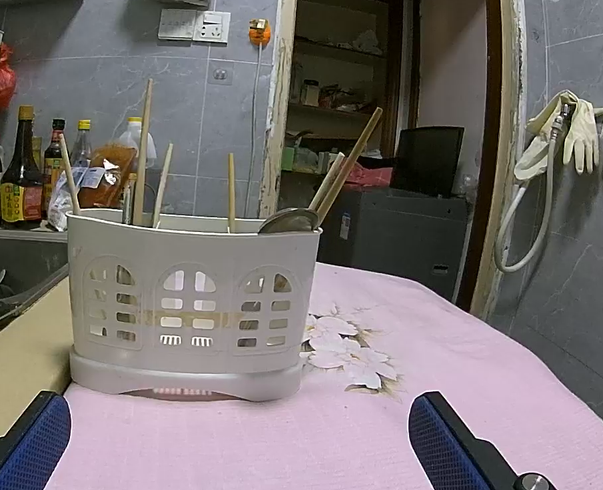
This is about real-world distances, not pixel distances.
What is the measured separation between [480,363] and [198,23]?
92.8cm

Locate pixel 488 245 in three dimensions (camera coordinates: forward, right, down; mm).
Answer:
(1186, 586, -9)

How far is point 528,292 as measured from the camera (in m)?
1.134

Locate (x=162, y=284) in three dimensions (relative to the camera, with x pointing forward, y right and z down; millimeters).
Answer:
(253, -90, 25)

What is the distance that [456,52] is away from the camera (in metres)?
1.660

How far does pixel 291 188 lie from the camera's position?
7.535 feet

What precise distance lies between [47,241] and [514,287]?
4.140ft

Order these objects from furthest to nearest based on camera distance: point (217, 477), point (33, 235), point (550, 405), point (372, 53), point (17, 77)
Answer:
point (372, 53)
point (17, 77)
point (33, 235)
point (550, 405)
point (217, 477)

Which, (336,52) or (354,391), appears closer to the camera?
(354,391)

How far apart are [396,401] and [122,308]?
22.5cm

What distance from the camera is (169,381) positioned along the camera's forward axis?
26.6 centimetres

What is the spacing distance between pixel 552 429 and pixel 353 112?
2.185m

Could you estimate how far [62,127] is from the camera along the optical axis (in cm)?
83.2

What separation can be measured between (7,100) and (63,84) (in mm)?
151

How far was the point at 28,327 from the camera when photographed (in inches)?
12.48

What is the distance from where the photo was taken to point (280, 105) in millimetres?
980

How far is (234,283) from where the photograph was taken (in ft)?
0.875

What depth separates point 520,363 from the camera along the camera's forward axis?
40.9 centimetres

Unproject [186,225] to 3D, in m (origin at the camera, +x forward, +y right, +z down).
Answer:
(0.322, -0.093, -0.016)

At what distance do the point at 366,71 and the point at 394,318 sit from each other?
2.113 meters

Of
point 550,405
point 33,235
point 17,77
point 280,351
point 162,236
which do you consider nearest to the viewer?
point 162,236

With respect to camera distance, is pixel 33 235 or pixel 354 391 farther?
pixel 33 235

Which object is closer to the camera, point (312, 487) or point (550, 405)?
point (312, 487)
